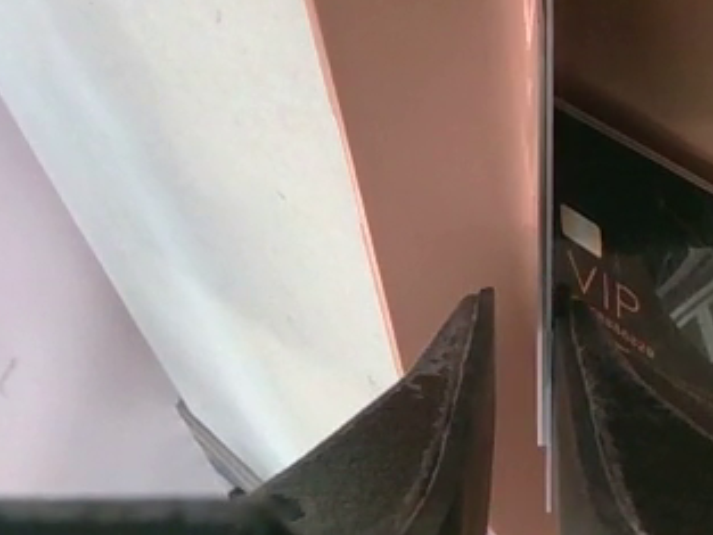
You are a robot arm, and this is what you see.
(1) If I'm looking through this camera, how far away is point x=333, y=23? I need it in centimetres.
Solution: approx. 14.9cm
(2) Please tell me the depth of the thin pale credit card @ x=545, y=105 as seen from the camera. I need it in centimetres.
Solution: approx. 16.8cm
(3) State how much farther from the camera point x=449, y=344 is than point x=404, y=445. I need it in centimetres.
Solution: approx. 2.8cm
(4) Of point x=222, y=103 and point x=388, y=479, which lies nearer to the camera?
Solution: point x=388, y=479
(5) Give me the range from the camera to point x=700, y=292. I need it in centimetres.
Solution: approx. 16.6cm
(6) More than 49cm between the camera and point x=347, y=240?
Solution: no
